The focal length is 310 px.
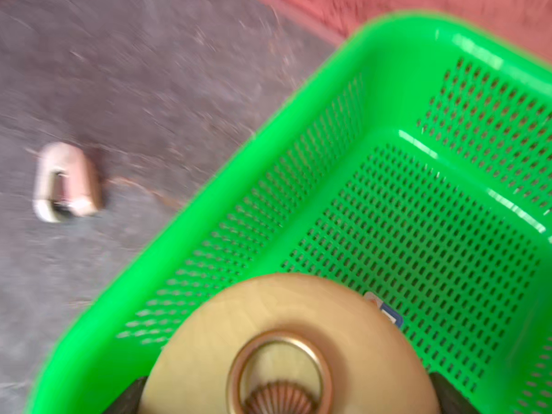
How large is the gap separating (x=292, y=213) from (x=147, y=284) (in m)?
0.130

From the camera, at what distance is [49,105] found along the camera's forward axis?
349 millimetres

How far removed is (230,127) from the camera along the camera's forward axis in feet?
1.085

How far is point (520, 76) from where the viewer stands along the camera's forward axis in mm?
222

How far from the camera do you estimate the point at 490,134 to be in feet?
0.838

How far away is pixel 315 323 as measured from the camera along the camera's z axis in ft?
0.260

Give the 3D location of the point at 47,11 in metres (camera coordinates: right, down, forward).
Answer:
(-0.289, -0.230, 0.406)

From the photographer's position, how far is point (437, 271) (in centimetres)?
25.8

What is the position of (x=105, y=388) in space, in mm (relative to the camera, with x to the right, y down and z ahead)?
(-97, 97, 175)

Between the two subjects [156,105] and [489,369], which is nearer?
[489,369]

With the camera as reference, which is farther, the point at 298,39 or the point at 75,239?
the point at 298,39

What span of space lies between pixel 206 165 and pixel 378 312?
0.844 feet

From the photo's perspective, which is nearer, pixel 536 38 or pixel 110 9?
pixel 536 38

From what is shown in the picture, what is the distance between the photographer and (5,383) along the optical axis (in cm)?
24.3

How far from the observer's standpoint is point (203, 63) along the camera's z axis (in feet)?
1.206

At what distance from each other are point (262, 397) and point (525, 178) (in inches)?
11.60

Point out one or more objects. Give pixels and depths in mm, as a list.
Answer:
- beige round ceramic tea canister [182, 377]: 77 mm

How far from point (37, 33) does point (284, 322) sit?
484mm
